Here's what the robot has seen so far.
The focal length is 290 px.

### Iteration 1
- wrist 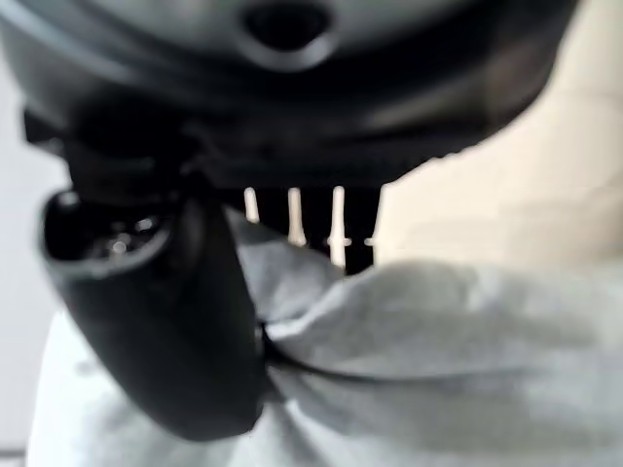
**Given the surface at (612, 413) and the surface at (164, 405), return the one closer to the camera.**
the surface at (164, 405)

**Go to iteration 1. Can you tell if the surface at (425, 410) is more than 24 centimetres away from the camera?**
no

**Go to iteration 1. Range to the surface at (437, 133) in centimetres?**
approx. 6 centimetres


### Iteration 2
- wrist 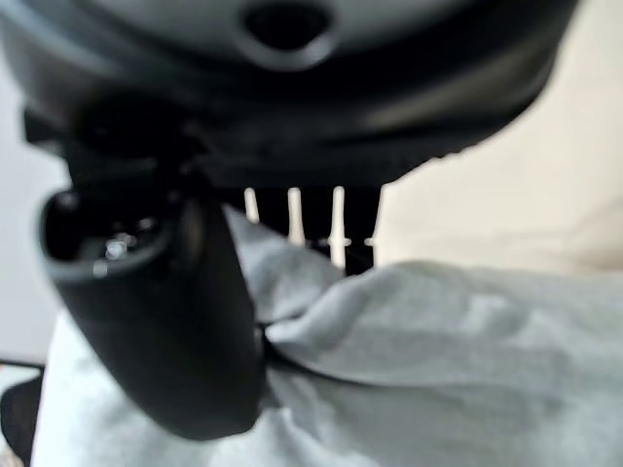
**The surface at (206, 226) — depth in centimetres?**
approx. 6 centimetres

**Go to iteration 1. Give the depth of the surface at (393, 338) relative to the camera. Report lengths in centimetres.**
approx. 12 centimetres

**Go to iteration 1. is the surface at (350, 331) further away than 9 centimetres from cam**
yes

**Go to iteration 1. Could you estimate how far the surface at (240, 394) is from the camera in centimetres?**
approx. 9 centimetres

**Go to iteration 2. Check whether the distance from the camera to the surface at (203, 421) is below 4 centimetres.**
no

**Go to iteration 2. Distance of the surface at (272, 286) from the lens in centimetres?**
approx. 12 centimetres

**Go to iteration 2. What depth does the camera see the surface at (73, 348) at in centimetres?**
approx. 13 centimetres

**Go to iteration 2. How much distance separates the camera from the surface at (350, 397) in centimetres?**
approx. 12 centimetres

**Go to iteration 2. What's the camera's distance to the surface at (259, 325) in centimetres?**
approx. 12 centimetres

